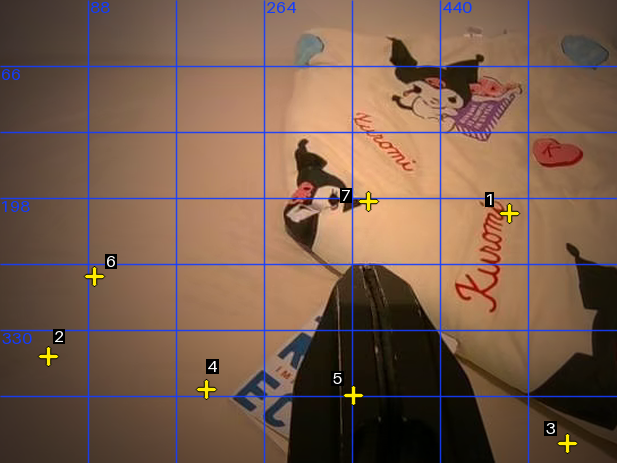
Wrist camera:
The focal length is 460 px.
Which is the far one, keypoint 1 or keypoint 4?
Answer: keypoint 1
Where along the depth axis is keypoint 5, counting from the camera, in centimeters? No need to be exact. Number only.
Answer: 7
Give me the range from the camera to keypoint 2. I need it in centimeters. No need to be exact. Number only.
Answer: 47
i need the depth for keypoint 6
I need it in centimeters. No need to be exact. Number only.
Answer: 54
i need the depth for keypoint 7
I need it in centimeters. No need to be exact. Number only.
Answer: 53
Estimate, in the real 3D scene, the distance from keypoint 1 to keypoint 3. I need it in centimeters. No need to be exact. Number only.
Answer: 24
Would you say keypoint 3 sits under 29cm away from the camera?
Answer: No.
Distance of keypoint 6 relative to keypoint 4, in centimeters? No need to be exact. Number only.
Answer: 20
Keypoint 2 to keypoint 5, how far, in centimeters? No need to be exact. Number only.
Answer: 49
